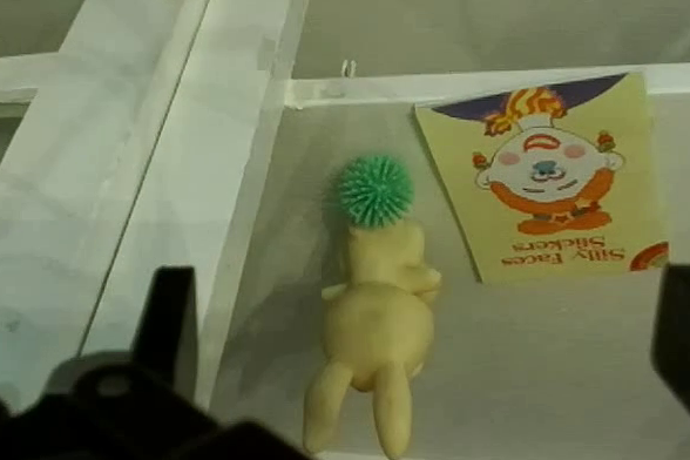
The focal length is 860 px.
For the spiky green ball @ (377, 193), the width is 42mm.
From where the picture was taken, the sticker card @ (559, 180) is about 441mm away.
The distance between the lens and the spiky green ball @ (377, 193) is 439mm.
